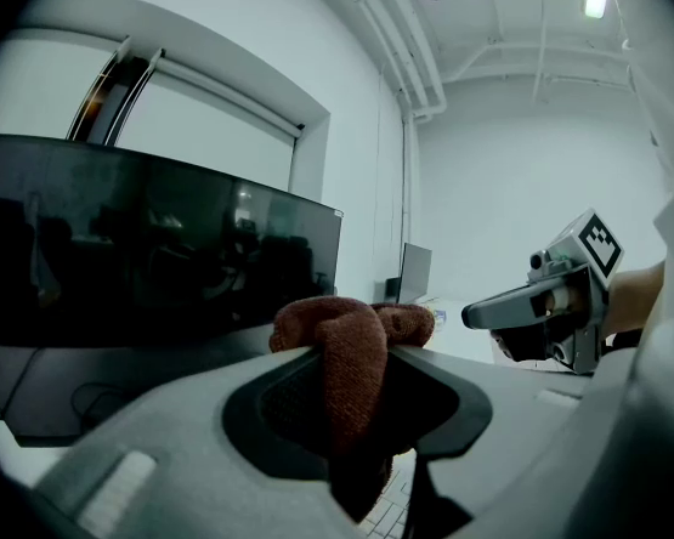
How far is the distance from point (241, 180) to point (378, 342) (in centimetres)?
25.5

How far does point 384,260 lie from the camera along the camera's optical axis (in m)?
1.293

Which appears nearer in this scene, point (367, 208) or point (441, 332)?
point (441, 332)

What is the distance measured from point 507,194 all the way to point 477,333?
56.32 inches

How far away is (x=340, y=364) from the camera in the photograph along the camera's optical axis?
100 millimetres

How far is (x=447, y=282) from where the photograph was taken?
1.638 meters

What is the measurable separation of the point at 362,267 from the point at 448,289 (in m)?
1.157

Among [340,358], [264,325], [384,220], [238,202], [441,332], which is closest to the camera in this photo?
[340,358]

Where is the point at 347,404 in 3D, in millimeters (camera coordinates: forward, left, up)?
(97, -5, -81)

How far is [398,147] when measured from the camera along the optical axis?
1.454m

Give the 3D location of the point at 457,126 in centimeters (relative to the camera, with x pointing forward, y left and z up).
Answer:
(141.8, -129.8, 156.6)

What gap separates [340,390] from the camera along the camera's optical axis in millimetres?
99

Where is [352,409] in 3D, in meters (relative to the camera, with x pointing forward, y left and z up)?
(0.096, -0.008, -0.084)

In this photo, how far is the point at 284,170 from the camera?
78.5 cm

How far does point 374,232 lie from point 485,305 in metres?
1.040

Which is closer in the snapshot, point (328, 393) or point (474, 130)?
point (328, 393)

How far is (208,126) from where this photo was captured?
483mm

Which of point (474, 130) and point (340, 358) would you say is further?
point (474, 130)

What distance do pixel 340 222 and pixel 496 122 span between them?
7.645 feet

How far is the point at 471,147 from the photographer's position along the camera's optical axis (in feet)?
4.496

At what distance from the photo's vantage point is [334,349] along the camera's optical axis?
0.102m

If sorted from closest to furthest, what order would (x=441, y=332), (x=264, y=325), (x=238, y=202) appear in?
(x=238, y=202)
(x=264, y=325)
(x=441, y=332)

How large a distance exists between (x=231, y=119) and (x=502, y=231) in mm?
2125
